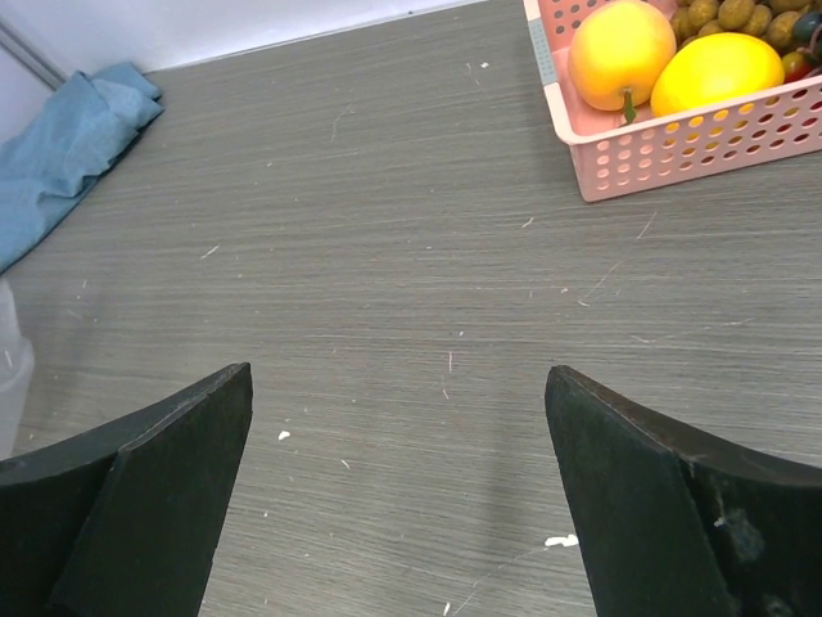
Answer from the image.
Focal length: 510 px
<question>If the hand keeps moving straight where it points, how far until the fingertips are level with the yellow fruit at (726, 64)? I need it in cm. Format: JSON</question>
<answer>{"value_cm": 26.9}</answer>
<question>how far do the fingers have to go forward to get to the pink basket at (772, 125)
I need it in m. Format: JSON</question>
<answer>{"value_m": 0.238}</answer>
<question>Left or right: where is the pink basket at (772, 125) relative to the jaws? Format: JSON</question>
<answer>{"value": "right"}</answer>
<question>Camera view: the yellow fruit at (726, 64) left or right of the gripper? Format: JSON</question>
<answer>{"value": "right"}</answer>
